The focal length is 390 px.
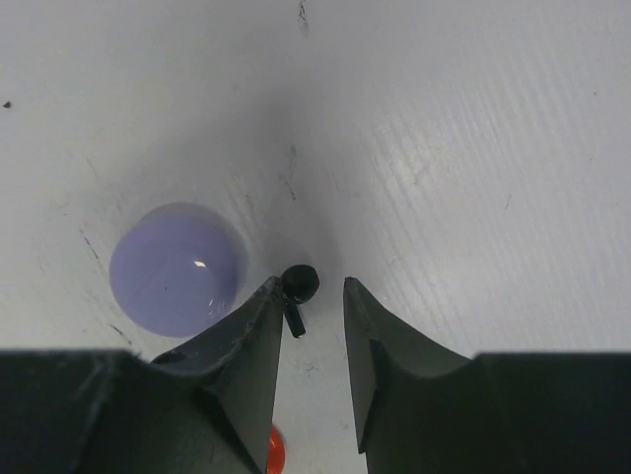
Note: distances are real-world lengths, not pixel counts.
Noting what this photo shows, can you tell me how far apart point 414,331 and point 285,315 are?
8.2 centimetres

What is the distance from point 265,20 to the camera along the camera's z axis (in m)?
0.137

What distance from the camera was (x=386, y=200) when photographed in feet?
0.505

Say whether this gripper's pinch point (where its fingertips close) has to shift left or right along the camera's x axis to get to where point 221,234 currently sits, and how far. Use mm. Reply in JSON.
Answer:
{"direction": "left", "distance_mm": 36}

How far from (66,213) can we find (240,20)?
4.11 inches

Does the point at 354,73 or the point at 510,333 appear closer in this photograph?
the point at 354,73

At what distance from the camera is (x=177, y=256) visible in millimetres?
140

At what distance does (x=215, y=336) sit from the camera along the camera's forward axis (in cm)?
8.8

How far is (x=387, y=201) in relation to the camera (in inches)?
6.06

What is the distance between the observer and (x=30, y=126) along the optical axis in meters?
0.149

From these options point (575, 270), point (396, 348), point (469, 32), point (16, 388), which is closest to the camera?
point (16, 388)

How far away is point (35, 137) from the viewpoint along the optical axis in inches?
5.89

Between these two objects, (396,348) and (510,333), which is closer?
(396,348)

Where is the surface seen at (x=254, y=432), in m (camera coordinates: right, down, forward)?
(-0.013, 0.041, 0.082)

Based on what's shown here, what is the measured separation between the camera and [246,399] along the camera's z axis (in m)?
0.074

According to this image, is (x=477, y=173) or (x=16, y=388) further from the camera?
(x=477, y=173)

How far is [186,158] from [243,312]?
7.6cm

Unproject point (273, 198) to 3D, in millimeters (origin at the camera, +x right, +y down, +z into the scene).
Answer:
(-17, -16, 154)

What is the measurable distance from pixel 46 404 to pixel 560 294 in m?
0.183

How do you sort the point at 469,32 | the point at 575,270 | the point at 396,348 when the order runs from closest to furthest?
1. the point at 396,348
2. the point at 469,32
3. the point at 575,270

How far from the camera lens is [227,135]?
0.148 m

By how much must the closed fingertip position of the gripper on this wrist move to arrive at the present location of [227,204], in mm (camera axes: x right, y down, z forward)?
(-35, -32, 6)

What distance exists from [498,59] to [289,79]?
0.077 meters

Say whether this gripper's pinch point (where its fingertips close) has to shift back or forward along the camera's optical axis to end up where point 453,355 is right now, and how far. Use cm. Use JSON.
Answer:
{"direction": "back", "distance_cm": 7.3}

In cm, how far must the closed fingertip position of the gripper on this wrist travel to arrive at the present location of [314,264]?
1.4

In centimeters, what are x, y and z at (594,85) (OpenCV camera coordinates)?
(10.3, -5.7, 14.1)

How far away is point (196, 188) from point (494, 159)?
118mm
